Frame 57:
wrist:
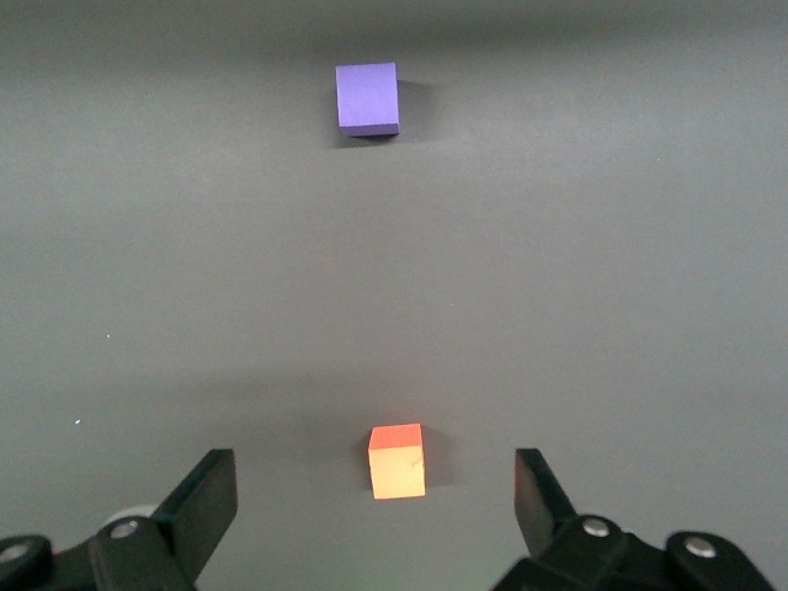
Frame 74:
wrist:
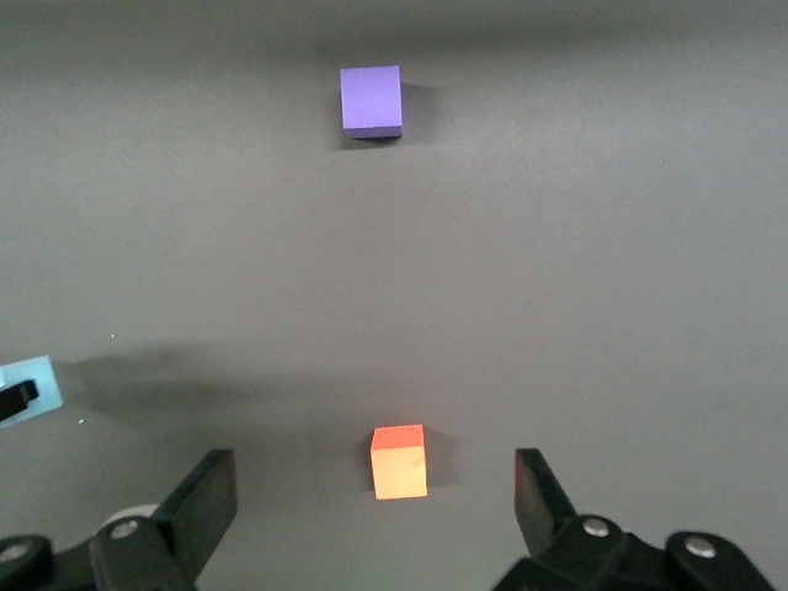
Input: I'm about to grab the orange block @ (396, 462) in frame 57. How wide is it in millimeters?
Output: 64 millimetres
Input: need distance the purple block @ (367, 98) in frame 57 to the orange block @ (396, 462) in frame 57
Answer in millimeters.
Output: 401 millimetres
